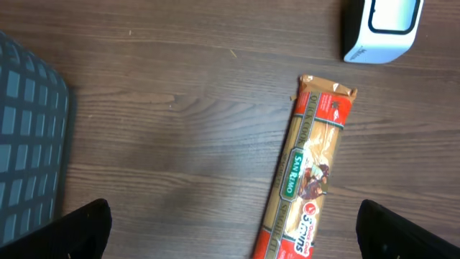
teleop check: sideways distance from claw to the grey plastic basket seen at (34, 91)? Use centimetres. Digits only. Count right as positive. -22.7
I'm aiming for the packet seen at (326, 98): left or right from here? right
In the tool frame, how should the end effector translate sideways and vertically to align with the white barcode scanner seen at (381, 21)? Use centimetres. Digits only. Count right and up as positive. (22.4, 6.7)
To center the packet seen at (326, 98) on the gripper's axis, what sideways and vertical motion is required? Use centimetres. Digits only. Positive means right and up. (14.7, -4.1)
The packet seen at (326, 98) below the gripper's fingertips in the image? no
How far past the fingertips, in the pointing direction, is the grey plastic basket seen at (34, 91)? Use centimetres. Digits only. 18.7
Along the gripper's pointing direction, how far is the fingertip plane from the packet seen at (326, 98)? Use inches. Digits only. 10.8
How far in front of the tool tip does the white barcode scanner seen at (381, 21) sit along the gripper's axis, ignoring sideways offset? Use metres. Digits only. 0.312
